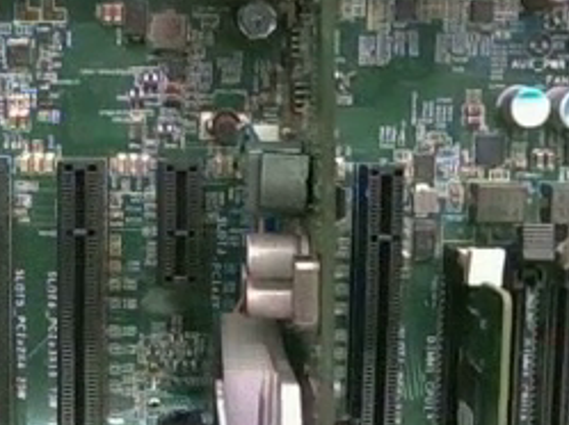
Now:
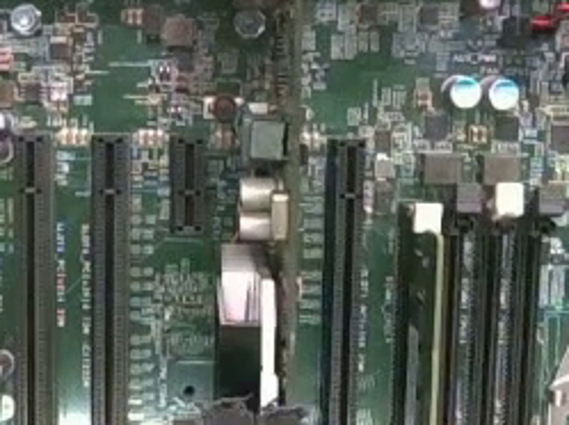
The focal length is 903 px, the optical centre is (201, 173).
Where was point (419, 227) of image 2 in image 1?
[474, 278]
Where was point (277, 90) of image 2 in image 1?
[293, 105]
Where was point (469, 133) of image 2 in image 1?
[532, 158]
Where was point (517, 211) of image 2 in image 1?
out of view
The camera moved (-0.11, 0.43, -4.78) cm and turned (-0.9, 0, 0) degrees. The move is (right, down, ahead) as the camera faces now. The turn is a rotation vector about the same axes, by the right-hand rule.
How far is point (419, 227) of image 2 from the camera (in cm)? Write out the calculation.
Match in image 1: (474, 278)
Lens distortion: small
Without the rotation = (474, 278) rotated by (0.9, 0, 0) degrees = (474, 264)
Shift in x = 474 - 419 = 55 px
Pixels from centre = 474 - 201 = 273 px
Depth = (focal length * move right - pixels from centre * move ahead) / shift = (903 * (-0.11) - 273 * (-4.78)) / 55 = (-99.33 - (-1304.94)) / 55 = 1205.61 / 55 = 21.9 cm
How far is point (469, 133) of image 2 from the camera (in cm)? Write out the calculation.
Match in image 1: (532, 158)
Lens distortion: small
Without the rotation = (532, 158) rotated by (0.9, 0, 0) degrees = (532, 144)
Shift in x = 532 - 469 = 63 px
Pixels from centre = 532 - 201 = 331 px
Depth = (focal length * move right - pixels from centre * move ahead) / shift = (903 * (-0.11) - 331 * (-4.78)) / 63 = (-99.33 - (-1582.18)) / 63 = 1482.85 / 63 = 23.5 cm
